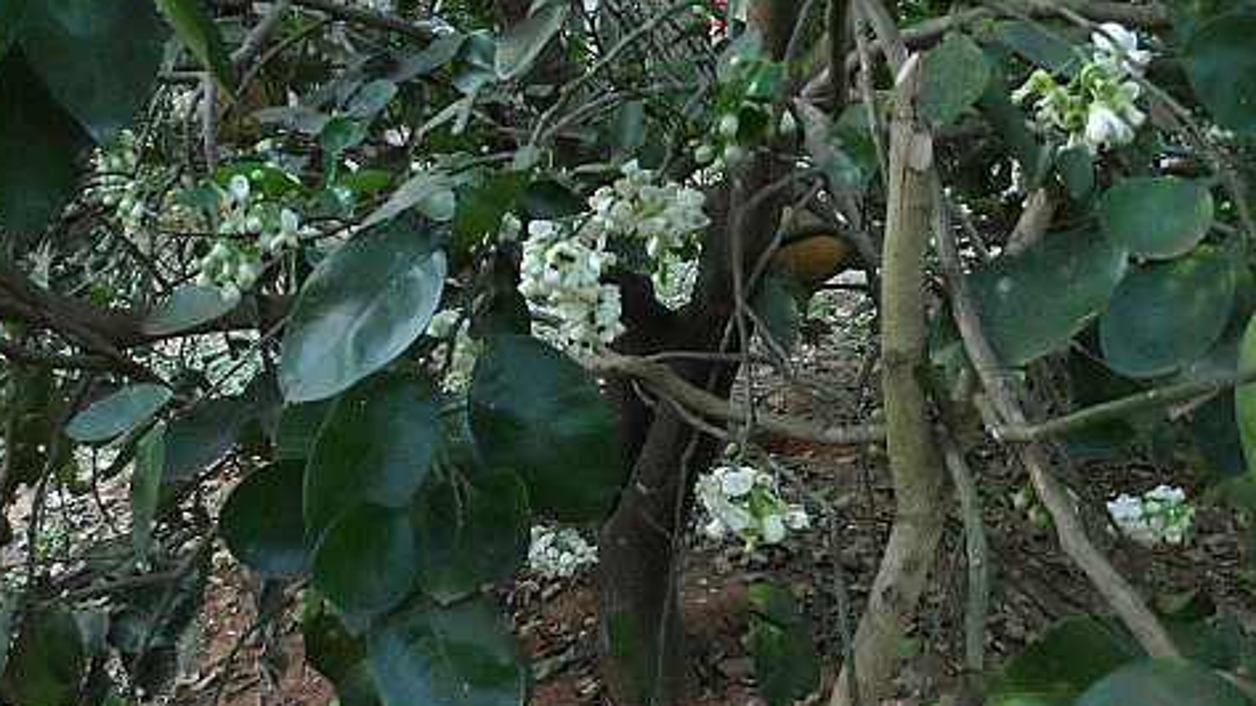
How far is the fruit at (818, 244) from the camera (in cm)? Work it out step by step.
Edge pixels: (787, 216), (857, 266)
Real size ≈ 14.0 cm
Size in pixels = √((857 − 787)² + (266 − 216)²) = 86 px
Focal length ≈ 1180 px
Depth = focal length × real size ÷ size in pixels = 1180 × 14.0 ÷ 86 = 192.1 cm
